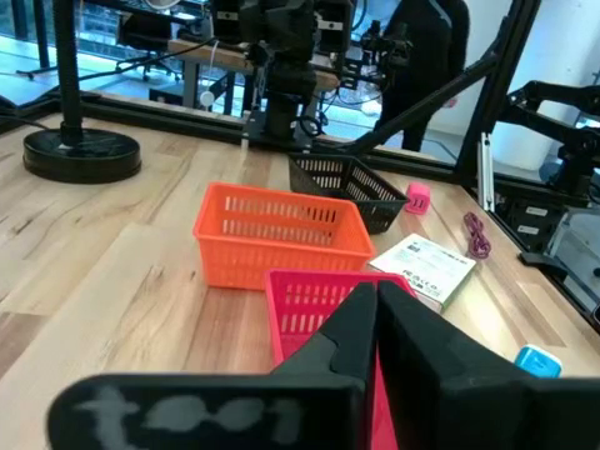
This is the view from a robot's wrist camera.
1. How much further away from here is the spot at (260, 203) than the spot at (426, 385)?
14.8 inches
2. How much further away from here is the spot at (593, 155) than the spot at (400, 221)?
7.5 inches
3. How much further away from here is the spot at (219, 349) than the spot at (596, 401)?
10.8 inches
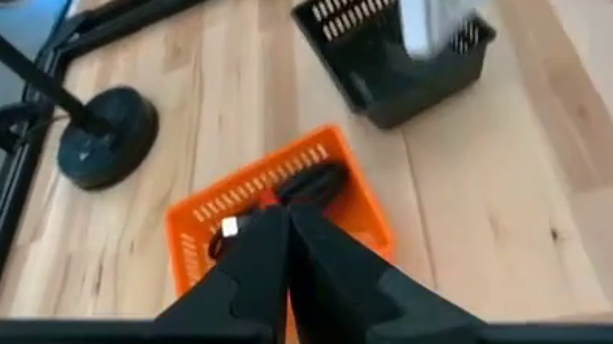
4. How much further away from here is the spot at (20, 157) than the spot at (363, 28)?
4.0 inches
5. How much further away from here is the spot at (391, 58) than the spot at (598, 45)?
2.8 inches
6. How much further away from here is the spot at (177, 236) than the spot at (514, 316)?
2.6 inches
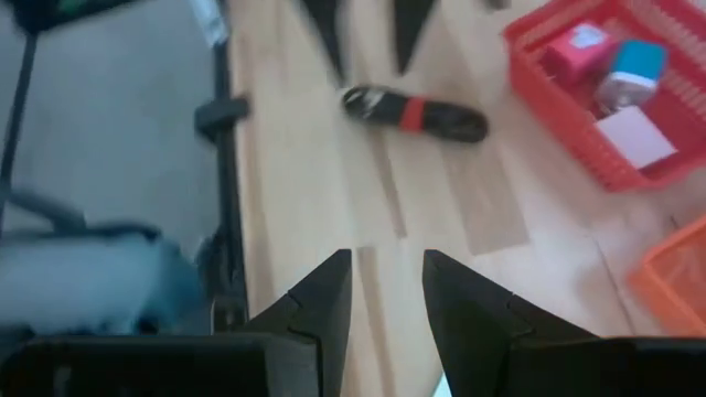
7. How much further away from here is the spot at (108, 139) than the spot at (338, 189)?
37.6 inches
